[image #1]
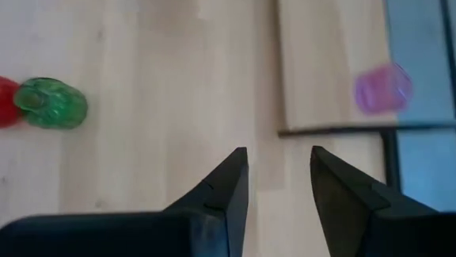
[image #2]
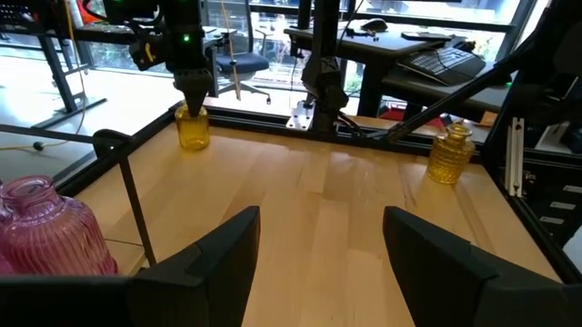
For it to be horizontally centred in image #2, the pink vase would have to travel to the right.
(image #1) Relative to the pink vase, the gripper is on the left.
